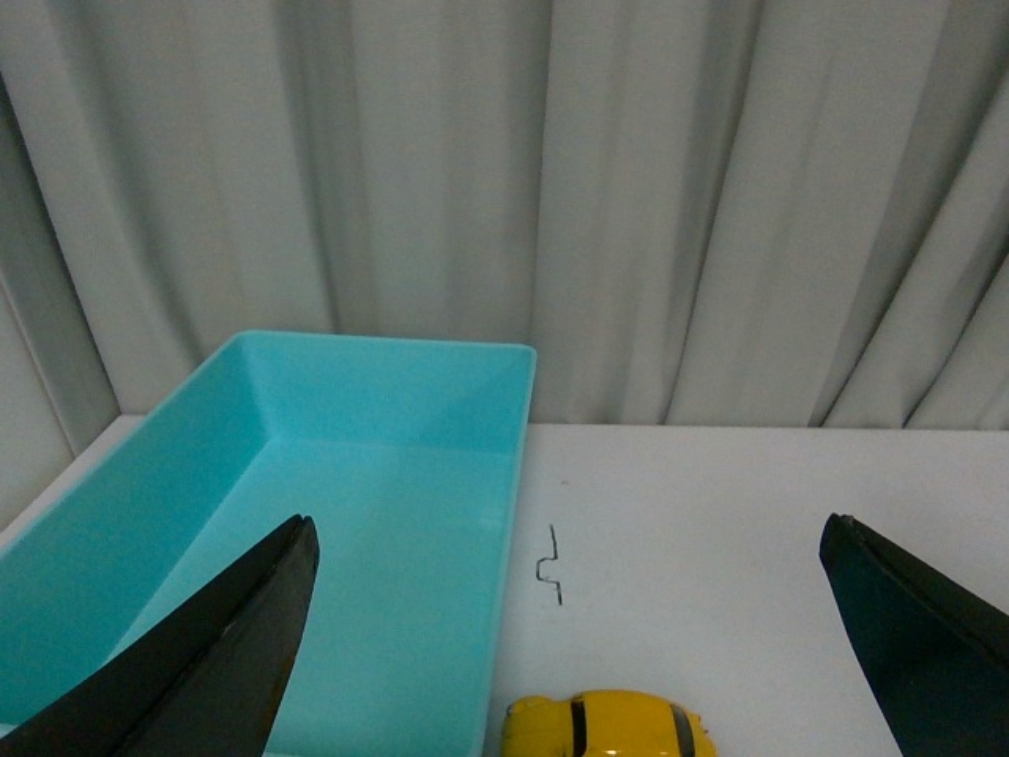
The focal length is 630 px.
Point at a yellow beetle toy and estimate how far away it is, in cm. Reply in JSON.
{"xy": [607, 726], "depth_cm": 30.3}
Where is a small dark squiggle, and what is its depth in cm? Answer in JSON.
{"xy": [554, 546], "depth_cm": 45.6}
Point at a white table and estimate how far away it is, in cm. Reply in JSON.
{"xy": [757, 536], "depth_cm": 46.9}
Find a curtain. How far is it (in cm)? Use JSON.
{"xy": [629, 207], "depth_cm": 45.8}
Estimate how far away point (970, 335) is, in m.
0.530
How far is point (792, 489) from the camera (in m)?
0.514
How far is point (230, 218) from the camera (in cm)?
46.6
